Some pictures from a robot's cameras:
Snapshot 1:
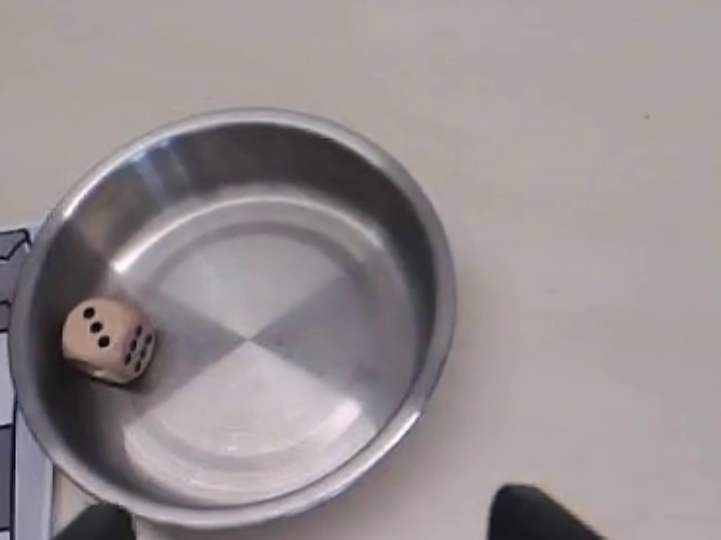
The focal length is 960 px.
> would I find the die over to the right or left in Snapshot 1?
Left
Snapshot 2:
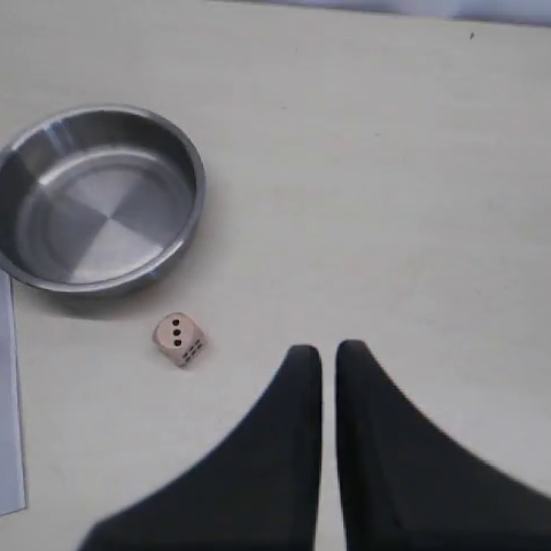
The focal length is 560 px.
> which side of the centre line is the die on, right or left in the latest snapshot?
Left
